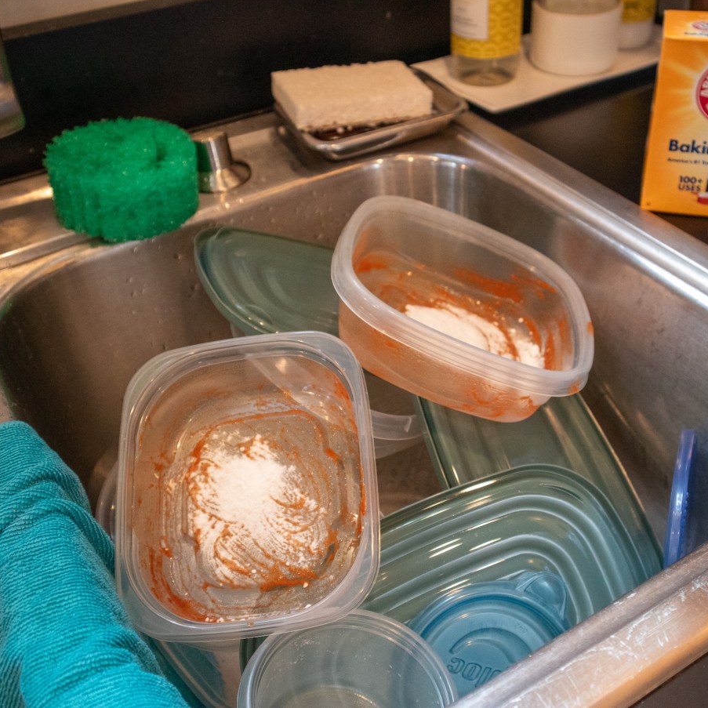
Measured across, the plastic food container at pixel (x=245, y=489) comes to 6.6 inches.
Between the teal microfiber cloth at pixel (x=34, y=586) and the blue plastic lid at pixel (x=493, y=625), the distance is 9.0 inches.
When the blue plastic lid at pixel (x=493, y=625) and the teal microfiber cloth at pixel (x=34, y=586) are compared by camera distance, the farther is the blue plastic lid.
